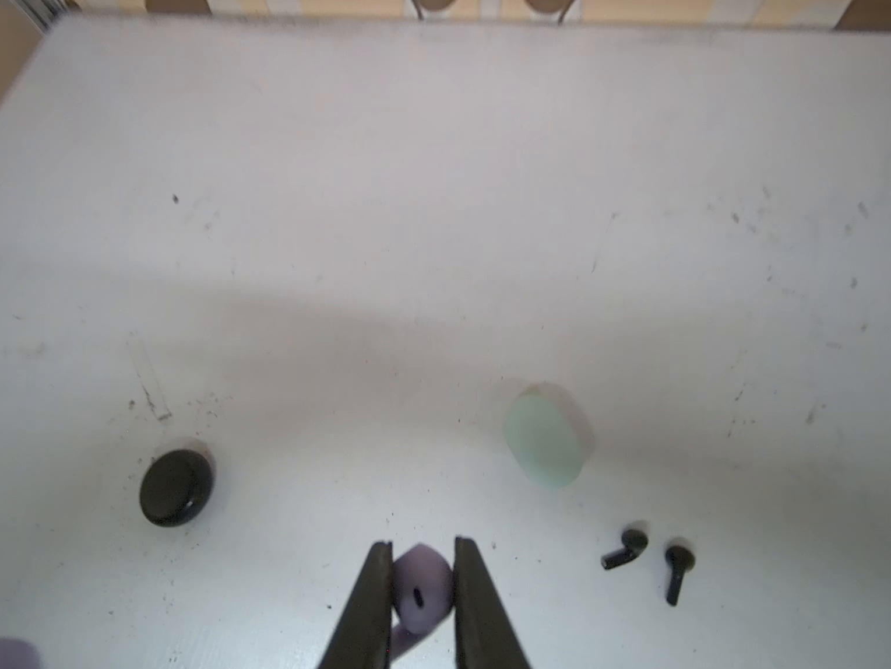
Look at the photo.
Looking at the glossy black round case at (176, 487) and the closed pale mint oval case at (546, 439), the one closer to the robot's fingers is the closed pale mint oval case.
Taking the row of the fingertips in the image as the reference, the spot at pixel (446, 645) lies below it.
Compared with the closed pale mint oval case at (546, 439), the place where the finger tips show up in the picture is lower.
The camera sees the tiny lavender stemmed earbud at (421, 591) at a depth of 3 in.
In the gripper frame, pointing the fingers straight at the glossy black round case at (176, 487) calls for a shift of 7 in to the left and 5 in down.
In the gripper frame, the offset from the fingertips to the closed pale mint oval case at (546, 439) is 3 in to the right, 3 in down and 6 in forward.
